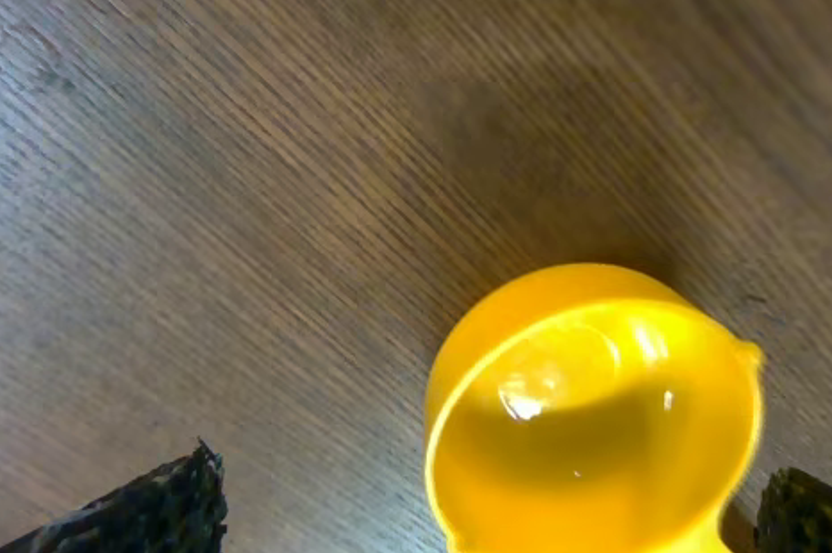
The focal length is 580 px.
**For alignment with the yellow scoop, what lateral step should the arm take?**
Around 0.9 inches to the right.

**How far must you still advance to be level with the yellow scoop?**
About 1.5 inches along the axis.

